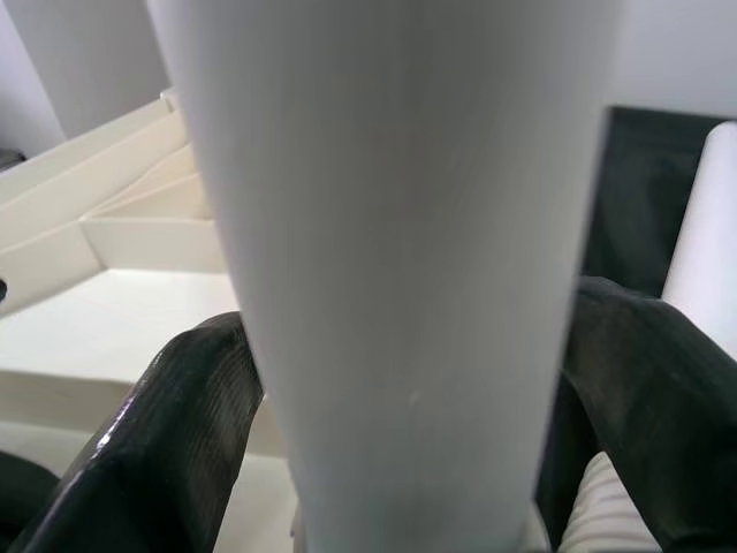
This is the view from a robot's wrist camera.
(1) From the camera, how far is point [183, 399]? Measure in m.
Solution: Roughly 0.06 m.
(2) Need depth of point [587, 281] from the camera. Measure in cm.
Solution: Roughly 8 cm.
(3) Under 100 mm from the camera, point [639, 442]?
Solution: Yes.
